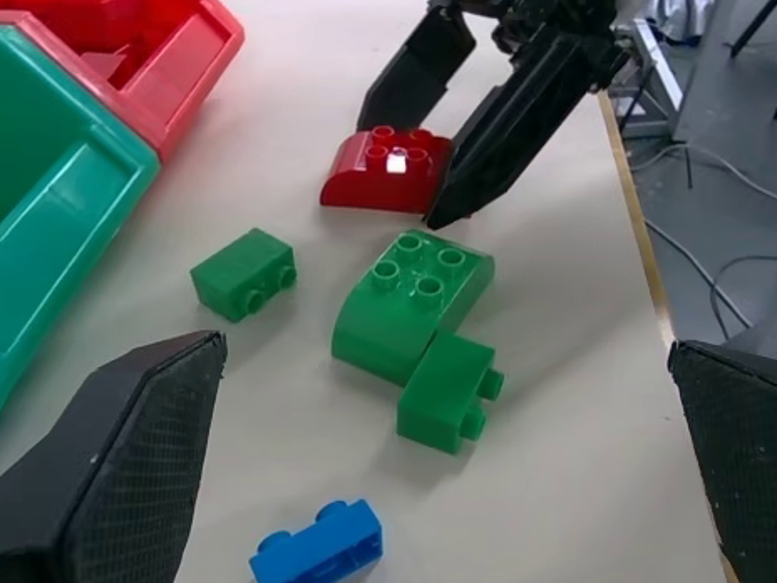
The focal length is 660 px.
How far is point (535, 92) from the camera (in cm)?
22.3
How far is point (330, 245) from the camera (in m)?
0.256
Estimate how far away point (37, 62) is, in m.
0.227
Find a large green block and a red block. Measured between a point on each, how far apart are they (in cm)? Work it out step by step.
Large green block: pixel (421, 288), depth ≈ 21.6 cm
Red block: pixel (387, 170), depth ≈ 25.6 cm
Difference across the image ≈ 4.9 cm
Depth difference = 25.6 - 21.6 = 4.0 cm
Distance = √(difference across the image² + depth difference²) = √(4.9² + 4.0²) = 6.3 cm
